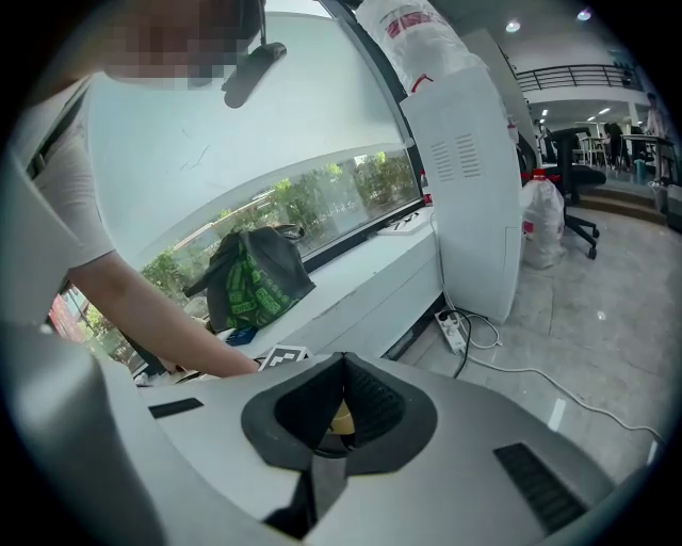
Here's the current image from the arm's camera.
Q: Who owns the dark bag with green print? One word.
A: Unknown
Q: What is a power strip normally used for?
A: Powering several devices from one outlet
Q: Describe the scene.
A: A wide-angle view shows a bright indoor space with a shiny tiled floor, and a grey gripper in the foreground. A person in a white top reaches down on the left, near a dark bag with green print on a white ledge by the window. A tall white cabinet-like unit stands to the right, with an office chair and a railing further back.
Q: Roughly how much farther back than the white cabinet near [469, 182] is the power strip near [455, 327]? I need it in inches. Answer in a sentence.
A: Relative to the camera, the power strip near [455, 327] is deeper than the white cabinet near [469, 182] by 7.4 inches.
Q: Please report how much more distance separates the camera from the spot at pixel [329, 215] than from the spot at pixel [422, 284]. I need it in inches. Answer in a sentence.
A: Subtracting the depth of the spot at pixel [422, 284] from that of the spot at pixel [329, 215] gives 7.0 inches.
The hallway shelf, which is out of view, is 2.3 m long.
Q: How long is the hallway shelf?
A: 2.3 m
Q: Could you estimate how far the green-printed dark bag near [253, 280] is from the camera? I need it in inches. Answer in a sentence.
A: By my estimate, the green-printed dark bag near [253, 280] is 15.5 inches from the camera.
